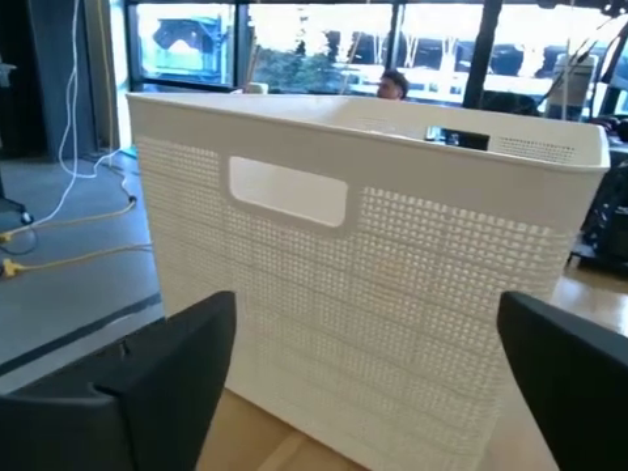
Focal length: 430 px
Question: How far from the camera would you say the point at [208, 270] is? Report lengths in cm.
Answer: 25.4 cm.

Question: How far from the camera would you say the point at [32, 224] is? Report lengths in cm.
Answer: 273.0 cm.

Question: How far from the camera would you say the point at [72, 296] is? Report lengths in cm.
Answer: 201.9 cm.

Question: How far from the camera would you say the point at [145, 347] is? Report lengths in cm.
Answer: 7.4 cm.

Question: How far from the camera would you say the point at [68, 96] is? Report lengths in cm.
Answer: 402.6 cm.

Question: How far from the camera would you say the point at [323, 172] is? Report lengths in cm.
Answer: 18.7 cm.

